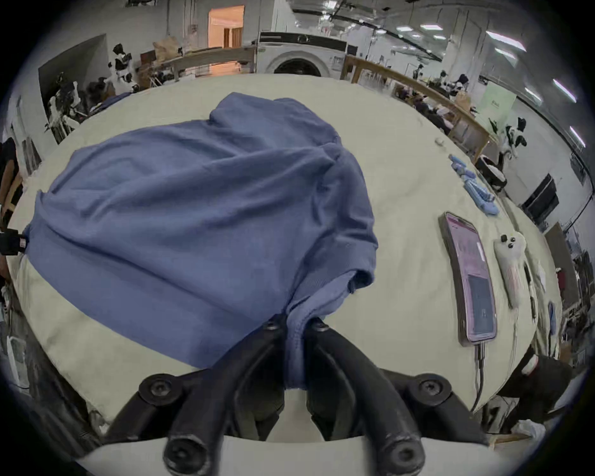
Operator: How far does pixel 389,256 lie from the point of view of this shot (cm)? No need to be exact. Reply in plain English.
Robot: Measured from the camera, pixel 389,256 is 15 centimetres away.
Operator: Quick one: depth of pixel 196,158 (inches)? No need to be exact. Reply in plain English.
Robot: Looking through the camera, pixel 196,158 is about 6 inches away.
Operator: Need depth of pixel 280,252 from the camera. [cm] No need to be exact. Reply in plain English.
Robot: Pixel 280,252 sits 12 centimetres from the camera.
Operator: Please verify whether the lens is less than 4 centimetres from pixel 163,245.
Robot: nope
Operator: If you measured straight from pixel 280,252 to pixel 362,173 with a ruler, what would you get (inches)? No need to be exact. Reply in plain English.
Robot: The segment joining pixel 280,252 and pixel 362,173 has a length of 6 inches.
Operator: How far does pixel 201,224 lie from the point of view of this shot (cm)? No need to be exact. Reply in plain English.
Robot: Pixel 201,224 appears at a camera distance of 12 centimetres.
